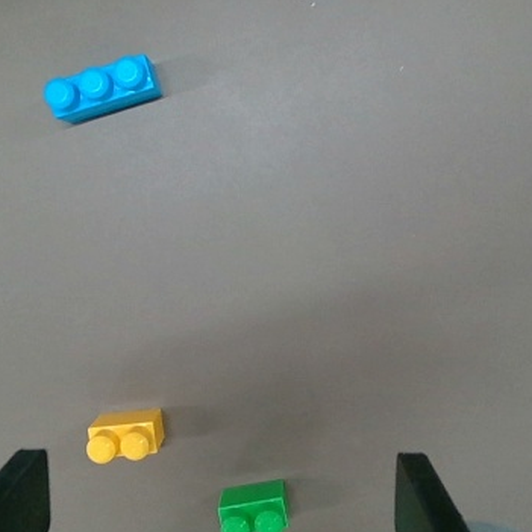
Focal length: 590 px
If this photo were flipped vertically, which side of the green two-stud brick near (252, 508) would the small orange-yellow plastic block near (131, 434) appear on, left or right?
Left

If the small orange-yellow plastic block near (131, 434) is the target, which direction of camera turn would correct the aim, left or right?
Left

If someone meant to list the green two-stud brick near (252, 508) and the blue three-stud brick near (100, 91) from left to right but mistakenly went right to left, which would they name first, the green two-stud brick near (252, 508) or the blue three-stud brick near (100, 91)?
The green two-stud brick

